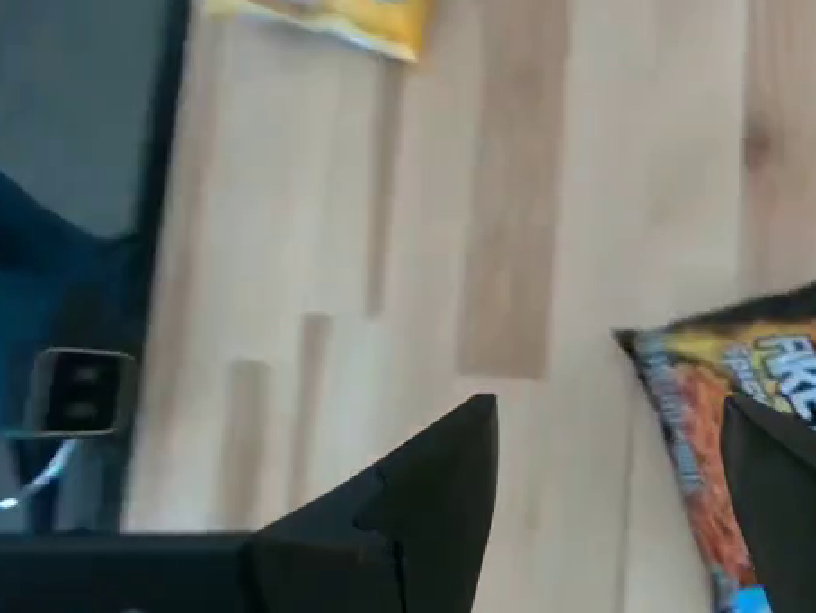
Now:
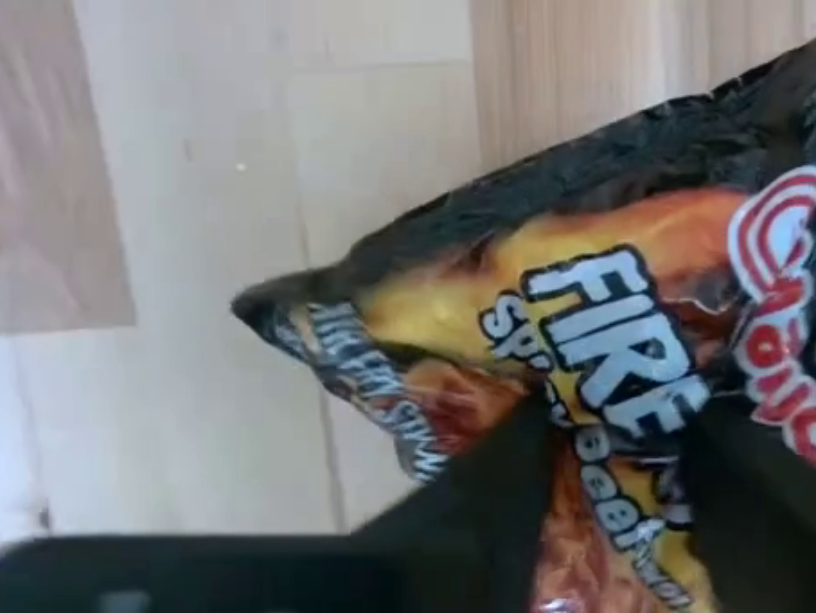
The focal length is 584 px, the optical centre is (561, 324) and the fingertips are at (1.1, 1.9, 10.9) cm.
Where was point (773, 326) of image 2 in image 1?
out of view
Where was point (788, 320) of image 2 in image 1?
out of view
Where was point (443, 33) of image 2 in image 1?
[721, 256]
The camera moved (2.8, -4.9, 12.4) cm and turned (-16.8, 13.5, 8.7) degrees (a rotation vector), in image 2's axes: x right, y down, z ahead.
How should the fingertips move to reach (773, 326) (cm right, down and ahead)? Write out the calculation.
Same point in image 1: out of view, so can't triangulate
Depth ≈ 9.7 cm
Right of the camera = (x - centre x) * depth / focal length = (773 - 561) * 9.7 / 584 = 3.5 cm
Down from the camera = (y - centre y) * depth / focal length = (326 - 324) * 9.7 / 584 = 0.0 cm
Offset = (right, down, depth) - fingertips = (3.5, 0.0, 9.7) - (1.1, 1.9, 10.9) = (2.4, -1.9, -1.2) cm
Between the fingers? no
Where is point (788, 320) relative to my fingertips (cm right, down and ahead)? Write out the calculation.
Same point in image 1: out of view, so can't triangulate
Depth ≈ 9.8 cm
Right of the camera = (x - centre x) * depth / focal length = (788 - 561) * 9.8 / 584 = 3.8 cm
Down from the camera = (y - centre y) * depth / focal length = (320 - 324) * 9.8 / 584 = -0.1 cm
Offset = (right, down, depth) - fingertips = (3.8, -0.1, 9.8) - (1.1, 1.9, 10.9) = (2.7, -2.0, -1.1) cm
Between the fingers? no
